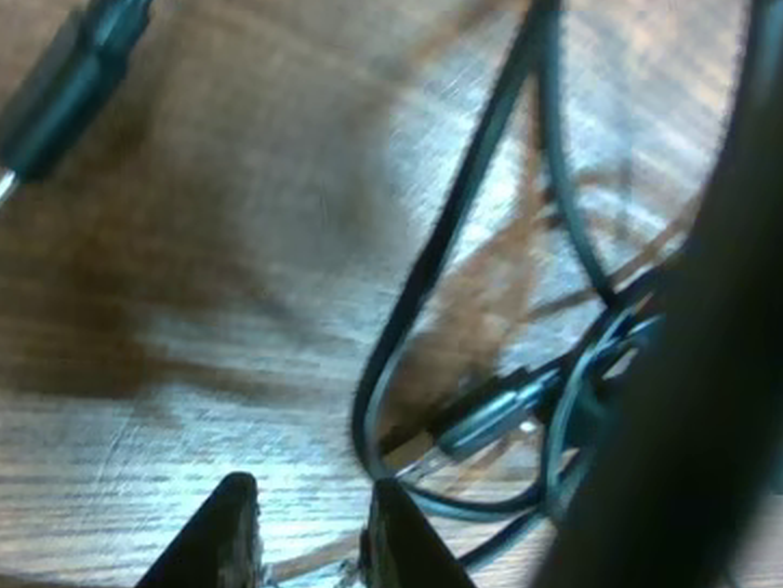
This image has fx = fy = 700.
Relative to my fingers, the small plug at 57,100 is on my left.
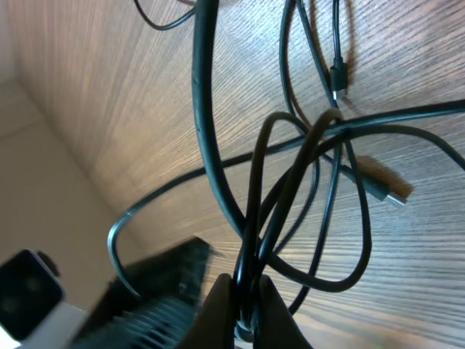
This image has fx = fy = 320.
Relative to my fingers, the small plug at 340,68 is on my right.
